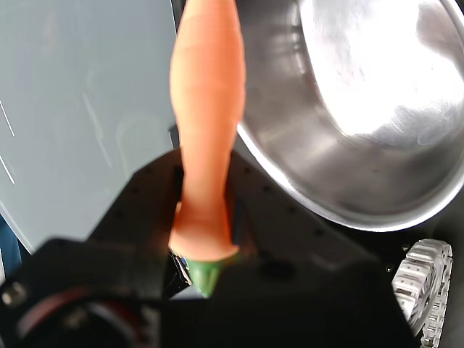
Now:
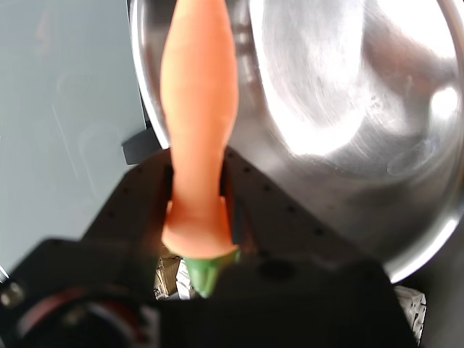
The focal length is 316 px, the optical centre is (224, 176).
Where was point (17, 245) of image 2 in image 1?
[66, 235]
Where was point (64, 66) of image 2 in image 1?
[113, 60]
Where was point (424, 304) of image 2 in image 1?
[451, 256]
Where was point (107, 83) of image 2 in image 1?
[155, 75]
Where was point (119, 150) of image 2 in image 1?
[166, 136]
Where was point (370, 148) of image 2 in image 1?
[403, 124]
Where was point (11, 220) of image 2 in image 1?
[60, 210]
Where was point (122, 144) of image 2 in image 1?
[169, 130]
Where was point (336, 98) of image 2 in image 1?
[375, 85]
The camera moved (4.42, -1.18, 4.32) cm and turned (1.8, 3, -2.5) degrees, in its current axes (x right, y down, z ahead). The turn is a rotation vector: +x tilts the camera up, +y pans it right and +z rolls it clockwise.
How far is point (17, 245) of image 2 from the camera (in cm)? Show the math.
Match in image 1: (66, 235)
Lens distortion: too large to triangulate
Estimated depth ≈ 40.7 cm
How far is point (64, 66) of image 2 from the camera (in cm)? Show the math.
Match in image 1: (113, 60)
Lens distortion: too large to triangulate
Estimated depth ≈ 35.6 cm
